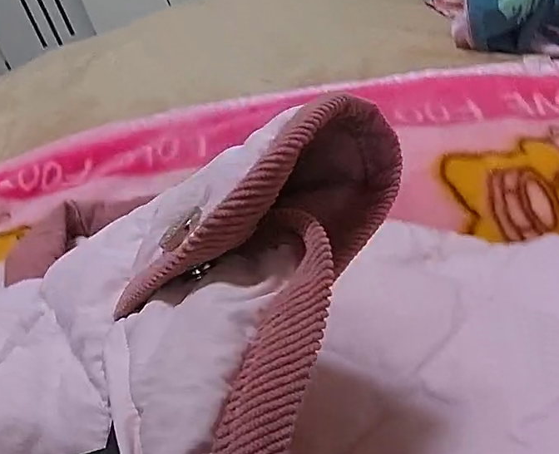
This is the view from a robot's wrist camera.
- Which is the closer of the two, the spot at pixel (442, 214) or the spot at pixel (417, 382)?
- the spot at pixel (417, 382)
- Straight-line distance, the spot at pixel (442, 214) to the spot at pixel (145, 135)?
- 36.6 cm
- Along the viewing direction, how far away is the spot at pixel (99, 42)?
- 131.4 cm
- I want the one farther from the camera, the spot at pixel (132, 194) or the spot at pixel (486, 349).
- the spot at pixel (132, 194)
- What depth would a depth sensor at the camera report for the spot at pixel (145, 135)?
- 58.7 cm
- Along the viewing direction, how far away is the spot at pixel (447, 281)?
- 24.3 cm
